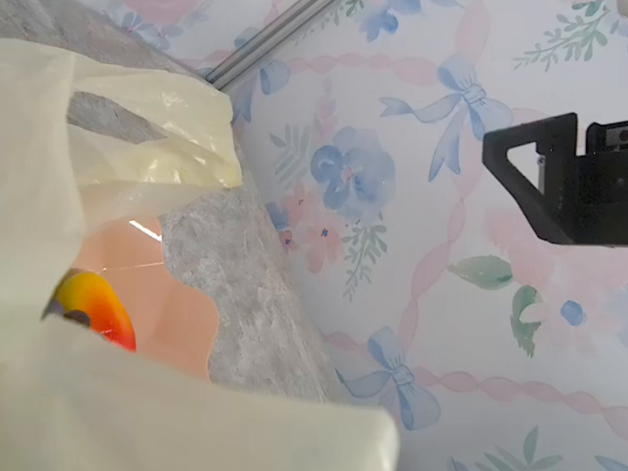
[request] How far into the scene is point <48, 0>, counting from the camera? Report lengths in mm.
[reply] ~613 millimetres
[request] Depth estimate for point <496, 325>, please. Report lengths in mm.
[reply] ~793 millimetres
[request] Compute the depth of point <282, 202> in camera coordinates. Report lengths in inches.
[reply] ~37.2 inches
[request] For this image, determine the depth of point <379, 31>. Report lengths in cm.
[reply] ~89.2 centimetres
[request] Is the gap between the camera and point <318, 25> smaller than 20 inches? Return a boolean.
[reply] false
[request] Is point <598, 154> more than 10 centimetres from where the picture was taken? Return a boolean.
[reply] true
